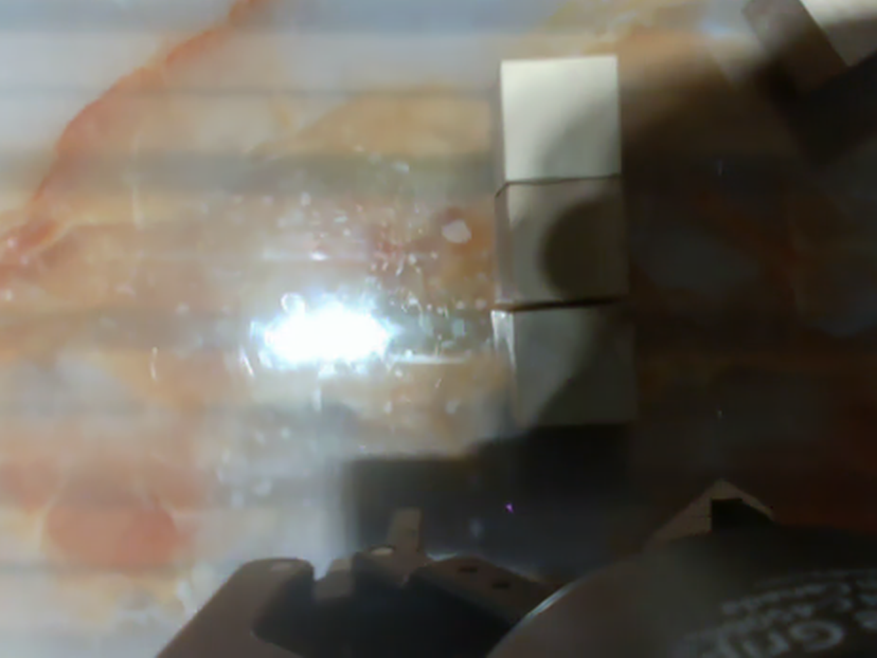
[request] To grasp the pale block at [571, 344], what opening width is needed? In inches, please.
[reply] About 1.1 in across.
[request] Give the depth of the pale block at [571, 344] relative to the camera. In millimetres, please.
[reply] 213 mm or so.
